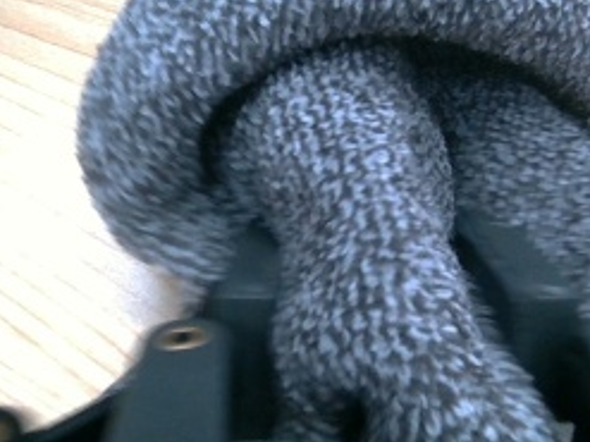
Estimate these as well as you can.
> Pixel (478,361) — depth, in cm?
6.3 centimetres.
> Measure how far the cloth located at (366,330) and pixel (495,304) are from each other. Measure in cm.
Best guess: 2.3 centimetres.
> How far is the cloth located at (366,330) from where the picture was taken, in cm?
6.3 centimetres from the camera.
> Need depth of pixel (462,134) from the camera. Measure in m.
Roughly 0.090 metres from the viewpoint.
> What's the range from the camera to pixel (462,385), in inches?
Pixel (462,385) sits about 2.4 inches away.
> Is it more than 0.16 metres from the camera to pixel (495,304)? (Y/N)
N
